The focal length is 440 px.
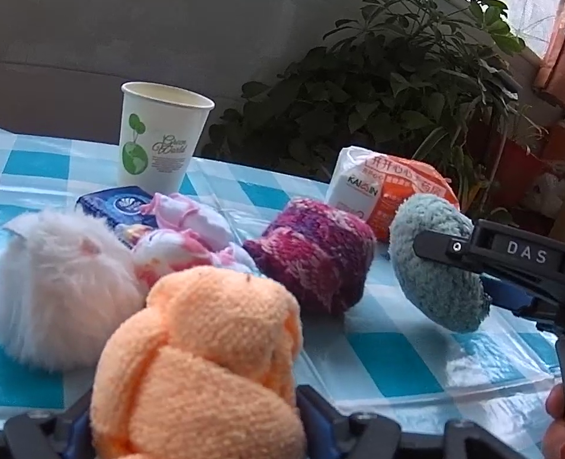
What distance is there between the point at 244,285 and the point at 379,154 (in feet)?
1.13

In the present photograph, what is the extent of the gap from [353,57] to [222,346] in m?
0.87

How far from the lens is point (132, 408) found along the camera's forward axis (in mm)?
96

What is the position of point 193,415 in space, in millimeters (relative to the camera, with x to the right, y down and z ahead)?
(-19, 42, 92)

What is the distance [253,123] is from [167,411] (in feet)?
2.80

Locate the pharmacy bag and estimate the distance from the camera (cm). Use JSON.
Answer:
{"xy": [385, 189], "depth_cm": 41.4}

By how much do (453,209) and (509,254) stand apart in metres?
0.09

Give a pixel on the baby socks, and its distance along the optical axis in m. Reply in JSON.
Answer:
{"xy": [183, 236], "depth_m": 0.186}

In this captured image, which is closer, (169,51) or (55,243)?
(55,243)

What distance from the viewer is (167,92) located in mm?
341

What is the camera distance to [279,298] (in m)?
0.12

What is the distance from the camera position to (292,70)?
3.049 feet

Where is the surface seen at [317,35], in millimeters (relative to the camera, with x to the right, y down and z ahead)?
(94, -451, 954)

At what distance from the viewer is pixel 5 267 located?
0.477ft

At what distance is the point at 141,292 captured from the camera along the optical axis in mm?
170

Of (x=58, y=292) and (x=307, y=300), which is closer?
(x=58, y=292)

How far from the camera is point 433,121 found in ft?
2.61

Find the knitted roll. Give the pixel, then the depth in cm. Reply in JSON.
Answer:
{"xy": [317, 254], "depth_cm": 24.4}

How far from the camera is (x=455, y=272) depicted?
0.847 feet

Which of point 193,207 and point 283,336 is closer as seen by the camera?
point 283,336

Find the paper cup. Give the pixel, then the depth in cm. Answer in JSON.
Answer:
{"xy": [163, 141], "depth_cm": 30.6}

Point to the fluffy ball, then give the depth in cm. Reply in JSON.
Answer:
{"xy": [65, 289], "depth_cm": 14.2}
